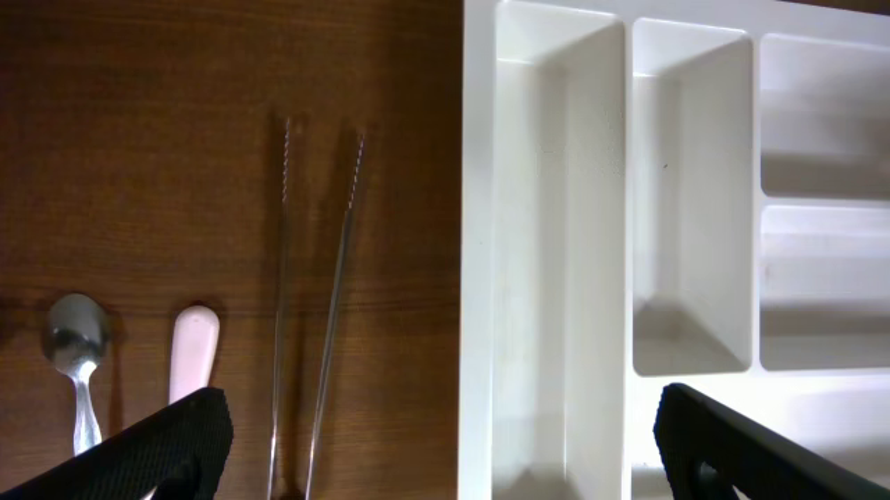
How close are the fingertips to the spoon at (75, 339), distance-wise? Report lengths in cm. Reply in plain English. Around 23.3 cm to the spoon at (75, 339).
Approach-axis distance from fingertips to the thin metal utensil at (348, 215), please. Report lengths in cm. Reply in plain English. Approx. 17.3 cm.
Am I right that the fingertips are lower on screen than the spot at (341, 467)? No.
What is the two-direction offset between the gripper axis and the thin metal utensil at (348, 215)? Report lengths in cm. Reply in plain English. You'd move 5.6 cm left and 2.4 cm down.
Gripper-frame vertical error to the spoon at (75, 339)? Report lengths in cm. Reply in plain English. Go 7.0 cm down.
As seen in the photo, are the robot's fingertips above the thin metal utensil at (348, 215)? No.
